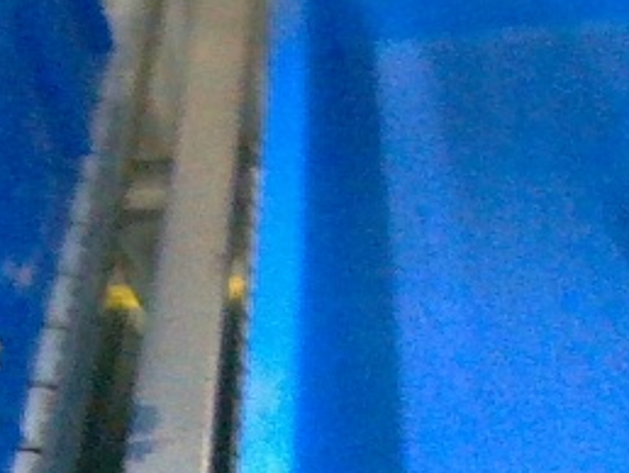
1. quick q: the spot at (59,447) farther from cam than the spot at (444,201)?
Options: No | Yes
No
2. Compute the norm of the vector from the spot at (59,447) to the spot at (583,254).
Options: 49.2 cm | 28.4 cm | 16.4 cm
28.4 cm
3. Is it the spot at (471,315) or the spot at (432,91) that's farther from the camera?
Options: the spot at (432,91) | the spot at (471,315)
the spot at (432,91)
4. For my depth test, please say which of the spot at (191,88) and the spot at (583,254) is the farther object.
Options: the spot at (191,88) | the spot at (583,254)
the spot at (191,88)
